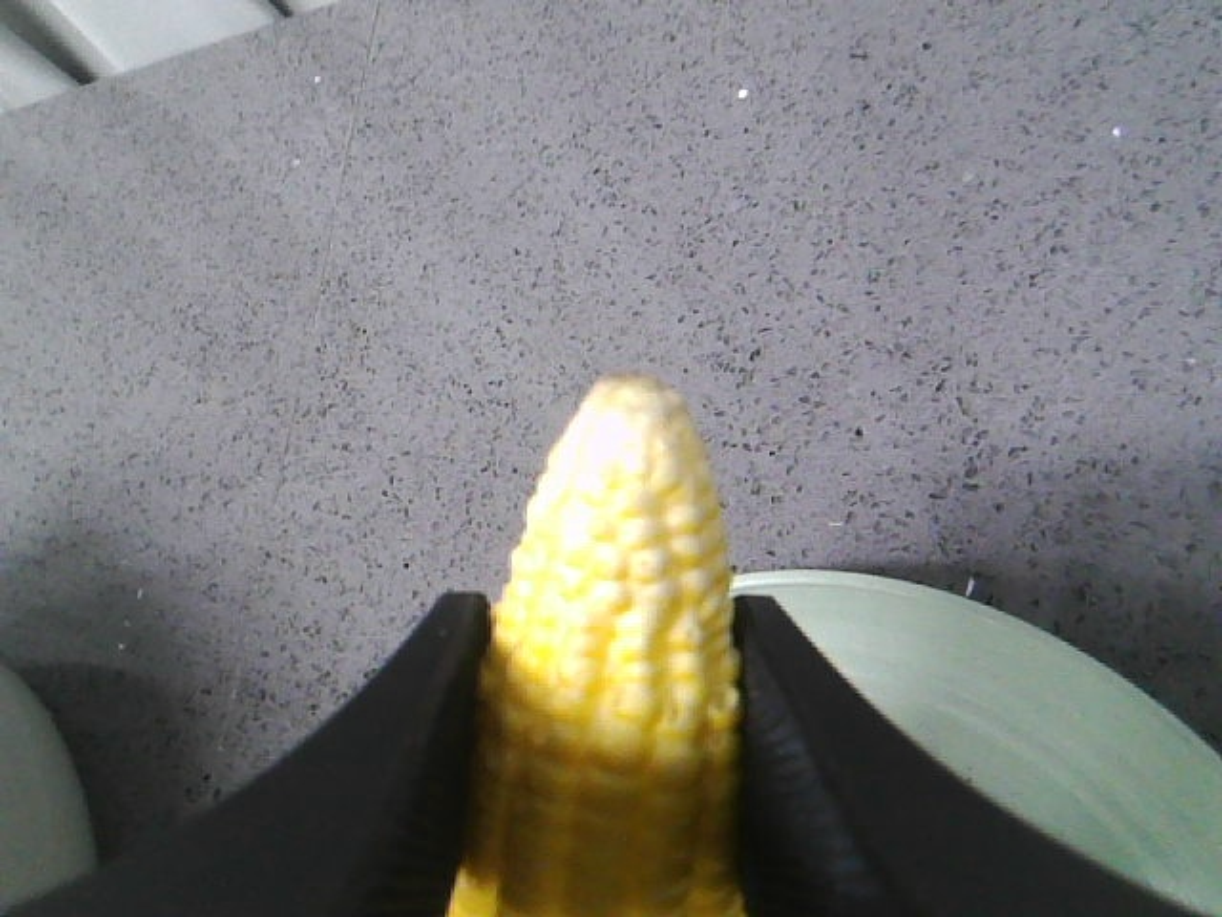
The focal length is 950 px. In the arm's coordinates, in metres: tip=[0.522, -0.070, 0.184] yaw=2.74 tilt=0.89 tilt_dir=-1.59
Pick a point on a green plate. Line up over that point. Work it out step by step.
Green plate: at (1037, 725)
Spot straight below the gripper: (610, 664)
Gap right in the image ≈ 0.049 m
Gap up in the image ≈ 0.003 m
Image right, in the arm's axes = (cos(yaw), sin(yaw)) = (cos(2.74), sin(2.74)) = (-0.920, 0.391)
Image up, in the arm's axes = (-sin(yaw), cos(yaw)) = (-0.391, -0.920)
Move = gap right × image right + gap up × image up = 0.049 × (-0.920, 0.391) + 0.003 × (-0.391, -0.920) = (-0.046, 0.016) m
Target = tip + move = (0.522, -0.070) + (-0.046, 0.016) = (0.476, -0.054) m
Distance to move = √((-0.046)² + 0.016²) = 0.049 m
Lined up before moving (within 0.02 m)? 0.049 ≥ 0.02, so no
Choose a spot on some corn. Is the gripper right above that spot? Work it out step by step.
Corn: at (604, 774)
Spot straight below the gripper: (610, 664)
Gap right in the image ≈ 0.011 m
Gap up in the image ≈ -0.016 m
Image right, in the arm's axes = (cos(yaw), sin(yaw)) = (cos(2.74), sin(2.74)) = (-0.920, 0.391)
Image up, in the arm's axes = (-sin(yaw), cos(yaw)) = (-0.391, -0.920)
Move = gap right × image right + gap up × image up = 0.011 × (-0.920, 0.391) + (-0.016) × (-0.391, -0.920) = (-0.004, 0.019) m
Target = tip + move = (0.522, -0.070) + (-0.004, 0.019) = (0.518, -0.051) m
Distance to move = √((-0.004)² + 0.019²) = 0.019 m
Lined up (within 0.02 m)? 0.019 < 0.02, so yes
